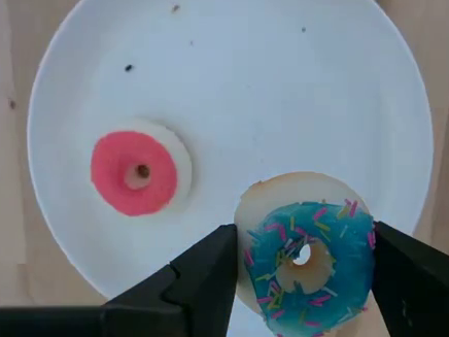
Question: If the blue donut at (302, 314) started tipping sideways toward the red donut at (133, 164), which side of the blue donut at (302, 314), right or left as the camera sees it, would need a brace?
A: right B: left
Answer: B

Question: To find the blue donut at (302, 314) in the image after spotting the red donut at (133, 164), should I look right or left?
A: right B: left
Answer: A

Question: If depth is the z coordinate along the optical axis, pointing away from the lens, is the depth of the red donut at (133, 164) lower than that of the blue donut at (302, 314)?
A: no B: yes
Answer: A

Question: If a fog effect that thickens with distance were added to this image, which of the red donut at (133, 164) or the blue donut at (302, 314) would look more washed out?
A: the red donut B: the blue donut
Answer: A

